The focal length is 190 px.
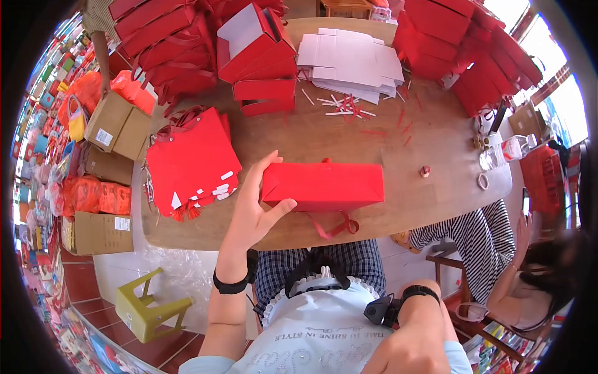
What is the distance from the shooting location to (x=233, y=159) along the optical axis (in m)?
0.394

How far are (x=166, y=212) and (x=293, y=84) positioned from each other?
42.7cm

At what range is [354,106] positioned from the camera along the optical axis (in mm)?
433

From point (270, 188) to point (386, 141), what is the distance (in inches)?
12.22

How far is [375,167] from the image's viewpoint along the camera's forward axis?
0.890 ft

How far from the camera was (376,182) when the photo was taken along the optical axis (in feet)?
0.869

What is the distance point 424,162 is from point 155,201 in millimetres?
686

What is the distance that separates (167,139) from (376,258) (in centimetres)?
67.8

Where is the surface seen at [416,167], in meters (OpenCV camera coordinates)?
(0.282, -0.054, 0.407)

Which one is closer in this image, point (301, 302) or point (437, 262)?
point (301, 302)

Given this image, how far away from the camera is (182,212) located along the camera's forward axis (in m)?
0.395

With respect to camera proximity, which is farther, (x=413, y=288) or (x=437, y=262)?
(x=437, y=262)

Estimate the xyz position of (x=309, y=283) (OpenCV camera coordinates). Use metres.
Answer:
(0.021, 0.245, 0.460)

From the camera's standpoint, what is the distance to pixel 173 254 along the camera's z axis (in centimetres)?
105.1

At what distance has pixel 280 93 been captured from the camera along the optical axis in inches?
14.29

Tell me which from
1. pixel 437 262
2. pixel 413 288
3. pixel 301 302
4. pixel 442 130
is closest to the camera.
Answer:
pixel 413 288

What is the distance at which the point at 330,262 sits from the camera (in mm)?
566

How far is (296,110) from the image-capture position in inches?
17.26

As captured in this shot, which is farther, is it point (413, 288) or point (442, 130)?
point (442, 130)

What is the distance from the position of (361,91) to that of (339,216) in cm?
32.7

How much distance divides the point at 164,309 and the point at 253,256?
0.970 metres

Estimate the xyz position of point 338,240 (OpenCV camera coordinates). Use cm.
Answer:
(7.5, 10.2, 37.1)

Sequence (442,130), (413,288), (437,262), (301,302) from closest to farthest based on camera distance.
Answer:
(413,288)
(301,302)
(442,130)
(437,262)
